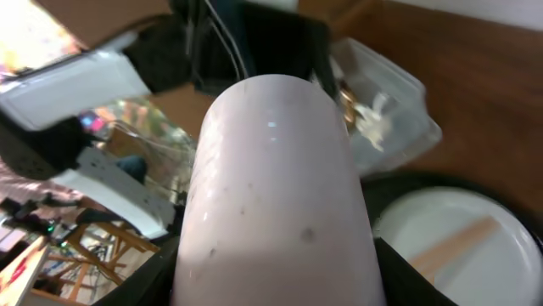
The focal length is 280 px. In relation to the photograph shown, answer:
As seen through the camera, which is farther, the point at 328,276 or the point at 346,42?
the point at 346,42

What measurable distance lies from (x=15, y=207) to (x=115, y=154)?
1.194 metres

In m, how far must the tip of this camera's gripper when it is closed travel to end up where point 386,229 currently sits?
0.381

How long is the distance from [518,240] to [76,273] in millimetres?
2987

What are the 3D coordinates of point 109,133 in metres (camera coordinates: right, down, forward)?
(-1.500, -0.182, 2.580)

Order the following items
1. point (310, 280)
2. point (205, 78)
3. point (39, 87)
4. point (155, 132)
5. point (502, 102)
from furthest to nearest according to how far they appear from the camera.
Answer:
point (155, 132) → point (502, 102) → point (39, 87) → point (205, 78) → point (310, 280)

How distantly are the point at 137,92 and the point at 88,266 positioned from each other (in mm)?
2529

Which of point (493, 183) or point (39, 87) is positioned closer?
point (39, 87)

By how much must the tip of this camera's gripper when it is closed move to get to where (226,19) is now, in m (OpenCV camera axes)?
(-0.027, -0.119, 0.080)

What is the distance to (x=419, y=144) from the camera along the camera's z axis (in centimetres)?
48.6

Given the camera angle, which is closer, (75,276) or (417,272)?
(417,272)

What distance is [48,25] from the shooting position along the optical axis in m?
2.196

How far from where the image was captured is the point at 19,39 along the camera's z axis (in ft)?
7.251

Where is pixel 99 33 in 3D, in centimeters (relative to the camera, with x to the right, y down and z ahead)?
(-50.0, -35.0, 80.6)

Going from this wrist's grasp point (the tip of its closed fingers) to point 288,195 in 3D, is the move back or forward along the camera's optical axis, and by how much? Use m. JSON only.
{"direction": "back", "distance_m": 0.021}

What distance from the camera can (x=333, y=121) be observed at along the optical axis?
102 mm

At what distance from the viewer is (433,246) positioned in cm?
37.5

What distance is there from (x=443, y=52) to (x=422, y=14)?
0.644 ft

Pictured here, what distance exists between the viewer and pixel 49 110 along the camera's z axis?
1.093 ft

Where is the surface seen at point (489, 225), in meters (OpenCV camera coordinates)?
(0.284, 0.094, 0.350)

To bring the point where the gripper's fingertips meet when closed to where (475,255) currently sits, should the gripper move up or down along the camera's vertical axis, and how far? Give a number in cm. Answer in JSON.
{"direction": "down", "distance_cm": 9.4}

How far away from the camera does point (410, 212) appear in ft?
1.373

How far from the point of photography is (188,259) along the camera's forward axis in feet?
0.233

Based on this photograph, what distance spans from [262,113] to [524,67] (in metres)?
0.584

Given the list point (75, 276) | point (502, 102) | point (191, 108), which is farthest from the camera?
point (75, 276)

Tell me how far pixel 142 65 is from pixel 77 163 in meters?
0.216

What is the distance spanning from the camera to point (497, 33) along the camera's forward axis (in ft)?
1.761
